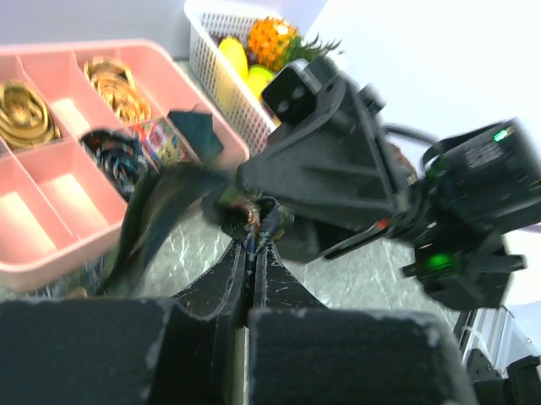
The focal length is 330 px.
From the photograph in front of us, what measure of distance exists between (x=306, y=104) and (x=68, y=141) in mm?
256

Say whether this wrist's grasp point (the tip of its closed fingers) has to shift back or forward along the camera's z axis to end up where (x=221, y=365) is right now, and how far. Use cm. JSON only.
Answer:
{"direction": "back", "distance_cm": 9.2}

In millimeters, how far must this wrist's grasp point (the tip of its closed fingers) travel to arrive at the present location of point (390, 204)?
68

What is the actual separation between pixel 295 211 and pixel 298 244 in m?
0.047

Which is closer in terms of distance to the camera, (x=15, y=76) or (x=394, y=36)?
(x=15, y=76)

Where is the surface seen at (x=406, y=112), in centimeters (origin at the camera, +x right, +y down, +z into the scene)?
(29.7, -20.0, 71.5)

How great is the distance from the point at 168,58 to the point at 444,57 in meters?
0.518

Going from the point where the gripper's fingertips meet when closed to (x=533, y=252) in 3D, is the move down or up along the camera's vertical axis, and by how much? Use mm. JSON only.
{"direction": "down", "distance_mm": 20}

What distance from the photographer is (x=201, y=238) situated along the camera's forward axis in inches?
17.47

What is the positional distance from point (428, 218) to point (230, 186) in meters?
0.159

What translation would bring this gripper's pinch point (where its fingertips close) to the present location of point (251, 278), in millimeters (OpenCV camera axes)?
(1, 5, -50)

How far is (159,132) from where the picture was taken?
1.243 feet

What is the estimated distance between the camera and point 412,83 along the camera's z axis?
68.7cm

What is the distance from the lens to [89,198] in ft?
1.266

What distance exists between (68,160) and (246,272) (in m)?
0.350

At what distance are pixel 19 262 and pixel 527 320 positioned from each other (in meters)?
0.922

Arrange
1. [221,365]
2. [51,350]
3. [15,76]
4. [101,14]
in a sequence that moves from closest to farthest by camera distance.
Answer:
[51,350] → [221,365] → [15,76] → [101,14]

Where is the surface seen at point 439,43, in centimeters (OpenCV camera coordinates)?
(33.1, -31.3, 63.4)

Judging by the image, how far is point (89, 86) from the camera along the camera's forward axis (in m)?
0.401

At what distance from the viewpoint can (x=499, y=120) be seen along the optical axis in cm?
61.8

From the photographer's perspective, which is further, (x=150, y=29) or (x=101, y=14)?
(x=150, y=29)

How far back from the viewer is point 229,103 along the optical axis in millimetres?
548

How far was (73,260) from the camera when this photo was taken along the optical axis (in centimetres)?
31.2

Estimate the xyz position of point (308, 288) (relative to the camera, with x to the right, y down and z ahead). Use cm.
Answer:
(5.7, 12.3, 48.9)

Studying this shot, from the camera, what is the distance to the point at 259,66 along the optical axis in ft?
2.108

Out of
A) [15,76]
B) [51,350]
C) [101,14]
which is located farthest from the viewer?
[101,14]

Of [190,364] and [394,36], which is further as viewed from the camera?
[394,36]
